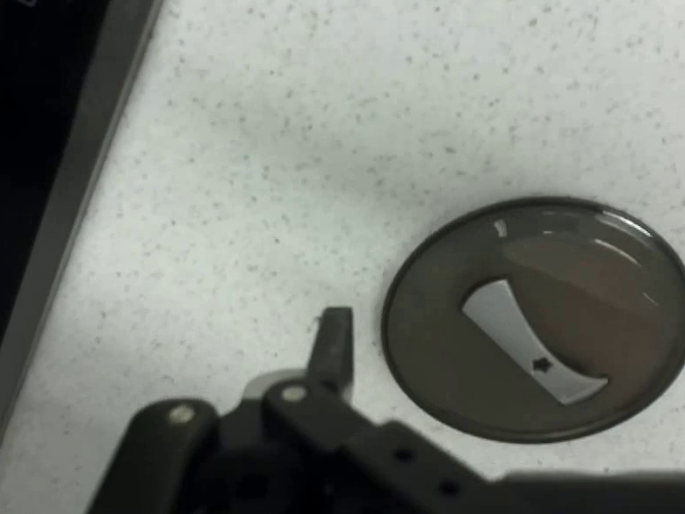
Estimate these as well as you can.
Query: How far would I have to move to get from the white countertop at (275,122) to the point at (508,337) in a straight line? (in inches)
Result: 4.3 in
Query: In this picture, how far from the camera is the point at (573,285)? (in inches)
Result: 8.3 in
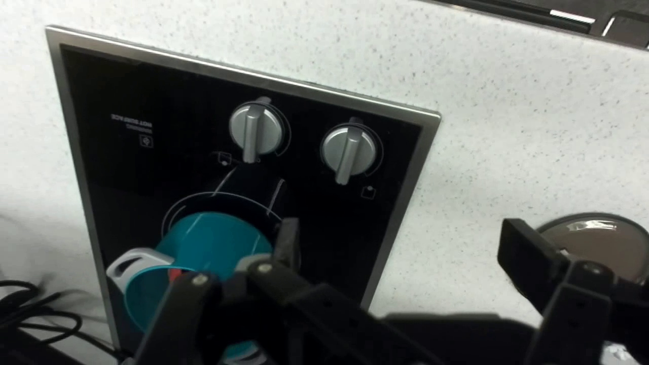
Query: How far would I have to move to get from the lid at (596,243) to the point at (471,263) in a straight line? (in inches)
Result: 3.9 in
Query: In this picture, how far from the camera is the lid at (596,243)? (in inches)
Result: 12.0 in
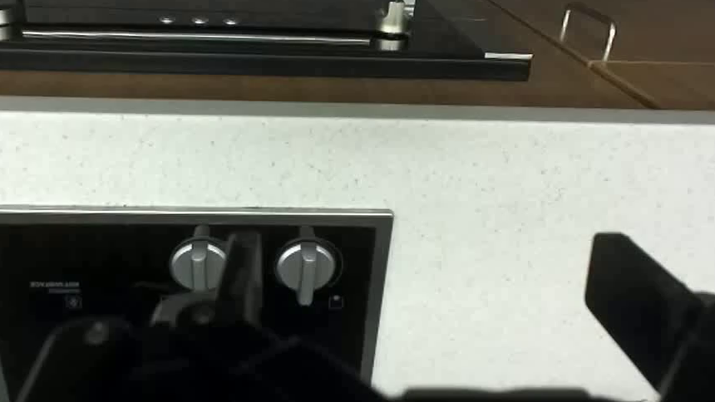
Query: How far would I have to move to get from the cooktop at (348,317) to the point at (201,261) in a straight line? (in inches)
Result: 5.0 in
Query: In this picture, how far from the camera is the cooktop at (348,317)? (in inches)
Result: 18.6 in
